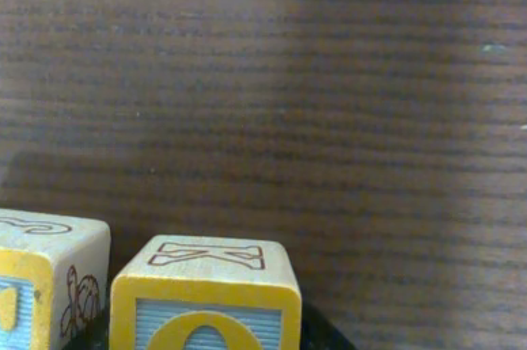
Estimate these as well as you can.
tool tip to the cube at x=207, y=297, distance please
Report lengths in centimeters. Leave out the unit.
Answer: 2.9
